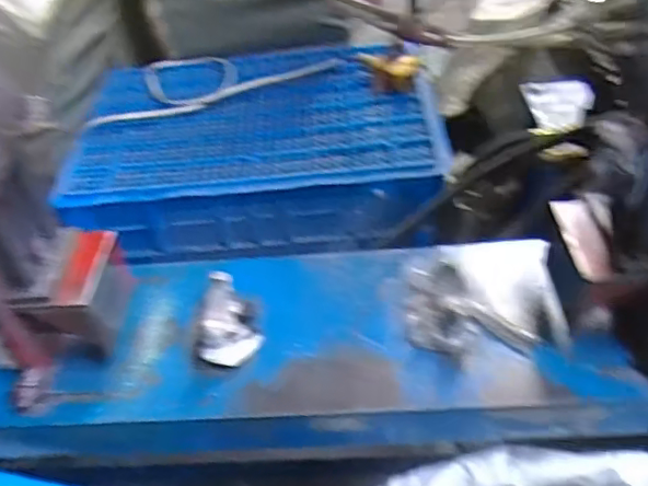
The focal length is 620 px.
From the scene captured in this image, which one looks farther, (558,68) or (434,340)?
(558,68)

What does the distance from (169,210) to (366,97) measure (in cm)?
40.5

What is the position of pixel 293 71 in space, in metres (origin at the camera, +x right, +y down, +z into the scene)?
(-0.057, -0.326, 1.189)

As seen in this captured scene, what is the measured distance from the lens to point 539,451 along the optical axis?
1.906 ft

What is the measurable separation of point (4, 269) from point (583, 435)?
0.514m

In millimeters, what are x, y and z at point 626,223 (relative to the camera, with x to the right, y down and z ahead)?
(252, -16, 521)

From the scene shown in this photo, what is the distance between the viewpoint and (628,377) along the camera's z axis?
0.534 meters

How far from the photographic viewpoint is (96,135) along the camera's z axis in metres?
1.080

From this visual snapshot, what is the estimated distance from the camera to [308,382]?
0.566 metres

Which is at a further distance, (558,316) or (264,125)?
(264,125)

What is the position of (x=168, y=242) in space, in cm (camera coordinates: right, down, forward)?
(-27.3, -0.1, 109.4)

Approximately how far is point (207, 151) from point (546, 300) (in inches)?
25.74

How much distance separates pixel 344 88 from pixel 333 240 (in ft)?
0.967

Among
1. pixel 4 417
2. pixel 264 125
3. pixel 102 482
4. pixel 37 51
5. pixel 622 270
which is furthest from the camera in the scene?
pixel 264 125

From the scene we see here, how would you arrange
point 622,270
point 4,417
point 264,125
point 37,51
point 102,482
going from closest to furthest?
point 622,270, point 4,417, point 37,51, point 102,482, point 264,125

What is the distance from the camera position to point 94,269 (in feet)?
1.797

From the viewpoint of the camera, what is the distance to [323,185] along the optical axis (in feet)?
3.274

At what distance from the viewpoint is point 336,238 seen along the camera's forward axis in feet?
3.509

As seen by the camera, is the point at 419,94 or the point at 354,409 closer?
the point at 354,409

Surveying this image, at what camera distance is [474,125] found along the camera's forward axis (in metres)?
1.331

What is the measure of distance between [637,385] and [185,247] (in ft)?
2.481

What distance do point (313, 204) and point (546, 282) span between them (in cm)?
50.4

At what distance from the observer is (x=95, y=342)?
56.5cm
